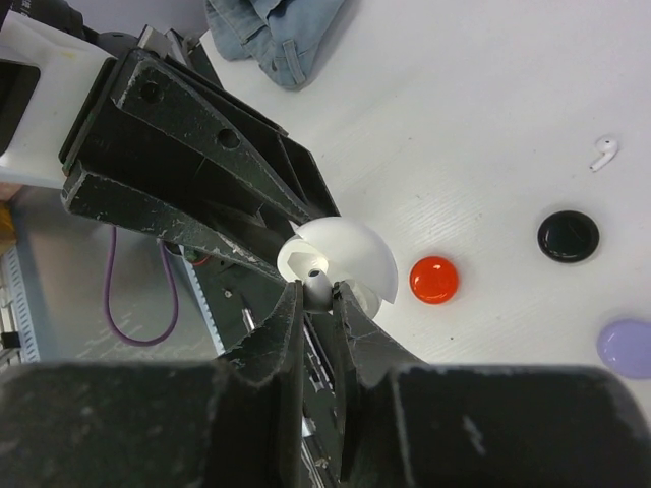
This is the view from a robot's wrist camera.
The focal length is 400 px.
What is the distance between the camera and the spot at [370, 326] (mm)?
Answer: 99mm
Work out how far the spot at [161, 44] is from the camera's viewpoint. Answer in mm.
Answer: 156mm
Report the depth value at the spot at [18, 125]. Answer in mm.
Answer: 150mm
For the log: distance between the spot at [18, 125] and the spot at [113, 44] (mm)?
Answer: 96mm
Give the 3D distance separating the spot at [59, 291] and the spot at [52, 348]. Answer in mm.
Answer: 93mm
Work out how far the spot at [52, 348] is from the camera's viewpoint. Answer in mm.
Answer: 644mm
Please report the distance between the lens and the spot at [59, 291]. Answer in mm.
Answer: 655mm
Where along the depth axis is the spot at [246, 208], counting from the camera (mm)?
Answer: 216mm
